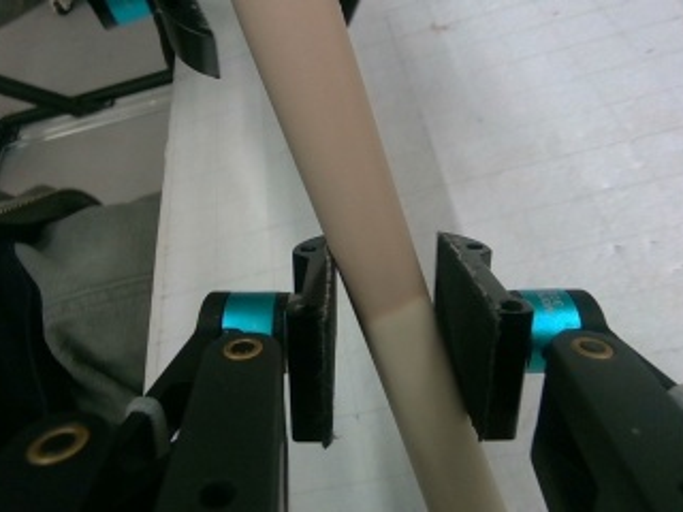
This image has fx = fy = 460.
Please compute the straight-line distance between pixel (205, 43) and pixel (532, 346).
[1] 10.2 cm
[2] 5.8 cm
1
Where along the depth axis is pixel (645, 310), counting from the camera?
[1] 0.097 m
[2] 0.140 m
2
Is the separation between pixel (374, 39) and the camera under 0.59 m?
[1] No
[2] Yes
2
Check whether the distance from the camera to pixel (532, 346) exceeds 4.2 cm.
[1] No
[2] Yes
2
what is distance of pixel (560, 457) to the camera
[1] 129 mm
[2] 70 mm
2
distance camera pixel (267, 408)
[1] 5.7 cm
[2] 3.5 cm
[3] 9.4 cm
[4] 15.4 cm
1
